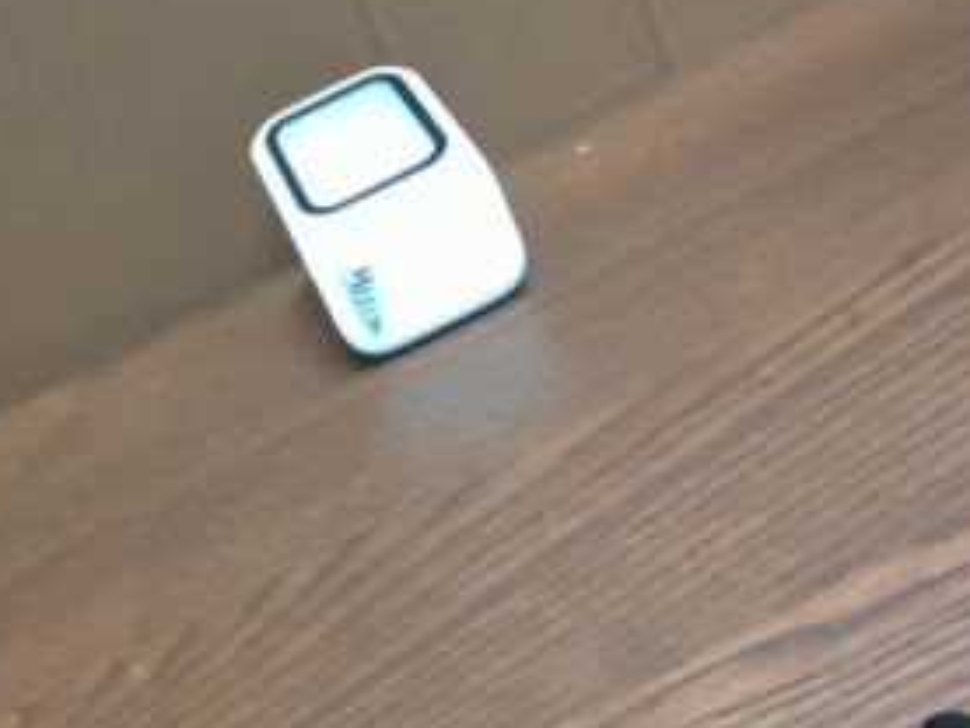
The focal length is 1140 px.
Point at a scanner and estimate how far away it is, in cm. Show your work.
Position in the image: (390, 215)
Endpoints: (296, 254), (484, 160)
Apparent span = sqrt((484 - 296)^2 + (254 - 160)^2) = 210 px
Physical span: about 9.0 cm
Distance from the camera = focal length * physical span / apparent span = 1140 * 9.0 / 210 = 48.9 cm
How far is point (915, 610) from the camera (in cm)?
29.0
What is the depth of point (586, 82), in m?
0.639
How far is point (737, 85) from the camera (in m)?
0.598
